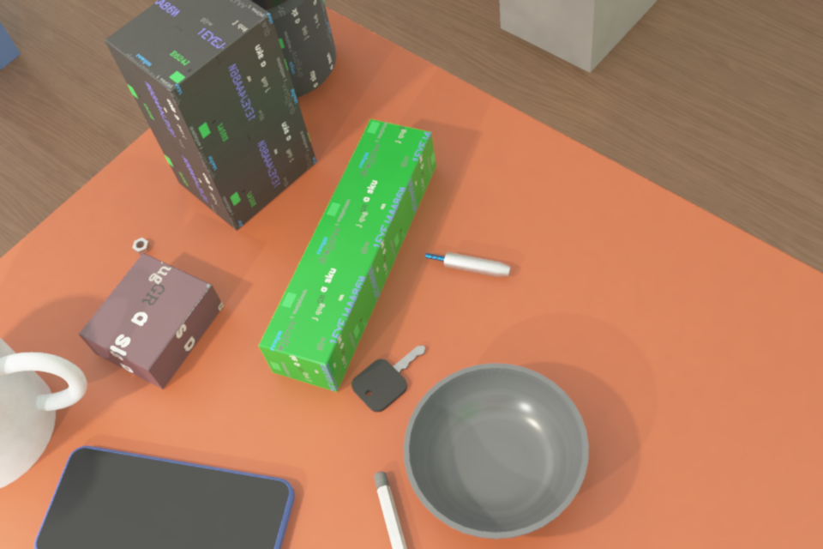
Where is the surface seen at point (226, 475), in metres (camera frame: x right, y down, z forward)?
(-0.107, 0.116, 0.558)

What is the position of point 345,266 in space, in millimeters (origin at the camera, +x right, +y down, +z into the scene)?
(-41, -5, 589)

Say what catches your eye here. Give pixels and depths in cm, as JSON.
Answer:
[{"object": "box", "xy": [152, 320], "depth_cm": 59.5}, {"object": "mug", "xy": [31, 407], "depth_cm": 56.9}]

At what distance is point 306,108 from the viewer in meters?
0.71

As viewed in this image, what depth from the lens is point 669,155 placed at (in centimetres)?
169.1

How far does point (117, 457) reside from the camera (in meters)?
0.57

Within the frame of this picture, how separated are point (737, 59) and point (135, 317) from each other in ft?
4.87

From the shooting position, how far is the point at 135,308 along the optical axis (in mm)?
601

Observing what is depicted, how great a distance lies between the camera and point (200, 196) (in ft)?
2.19

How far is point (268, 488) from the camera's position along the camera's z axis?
0.55m

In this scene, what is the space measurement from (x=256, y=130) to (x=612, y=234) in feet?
0.78

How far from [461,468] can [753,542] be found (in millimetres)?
160

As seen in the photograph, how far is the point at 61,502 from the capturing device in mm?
561

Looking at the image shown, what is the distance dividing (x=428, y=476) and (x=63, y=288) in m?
0.29

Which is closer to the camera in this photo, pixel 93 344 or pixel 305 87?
pixel 93 344

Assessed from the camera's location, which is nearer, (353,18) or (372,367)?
(372,367)

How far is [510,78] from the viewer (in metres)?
1.83
